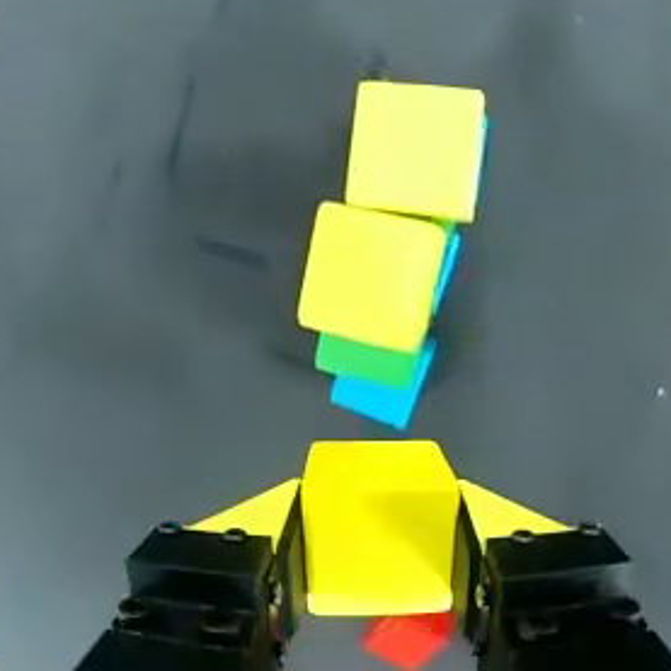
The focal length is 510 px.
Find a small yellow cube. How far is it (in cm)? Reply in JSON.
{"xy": [379, 500], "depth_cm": 9.4}
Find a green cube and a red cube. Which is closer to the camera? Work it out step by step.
Green cube: at (345, 357), depth ~ 15.3 cm
Red cube: at (405, 640), depth ~ 19.2 cm
Comparison: 15.3 < 19.2
Closer: green cube
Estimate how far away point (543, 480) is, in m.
0.203
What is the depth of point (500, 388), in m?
0.204
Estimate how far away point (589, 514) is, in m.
0.201
